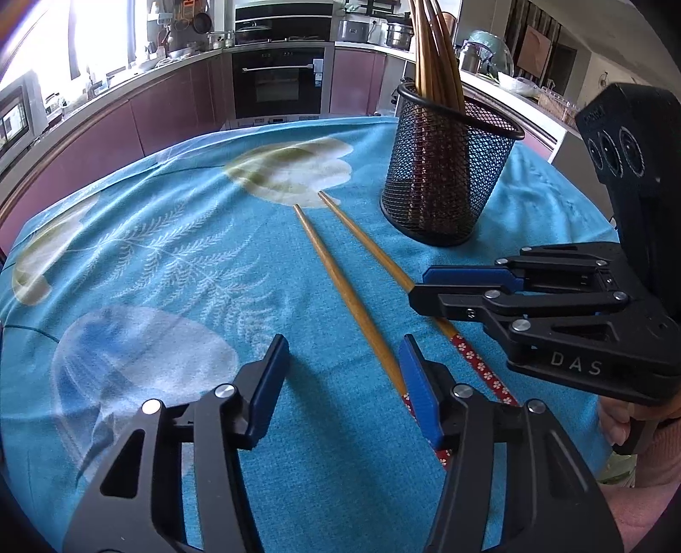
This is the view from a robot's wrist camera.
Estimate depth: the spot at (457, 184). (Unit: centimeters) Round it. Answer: 14 centimeters
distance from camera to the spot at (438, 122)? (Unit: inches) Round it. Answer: 5 inches
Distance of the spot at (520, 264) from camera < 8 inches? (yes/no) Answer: yes
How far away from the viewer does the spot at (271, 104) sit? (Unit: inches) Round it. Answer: 73 inches
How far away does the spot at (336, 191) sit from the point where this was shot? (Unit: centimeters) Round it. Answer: 21 centimeters
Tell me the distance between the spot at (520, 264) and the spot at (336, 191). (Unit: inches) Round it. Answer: 6 inches
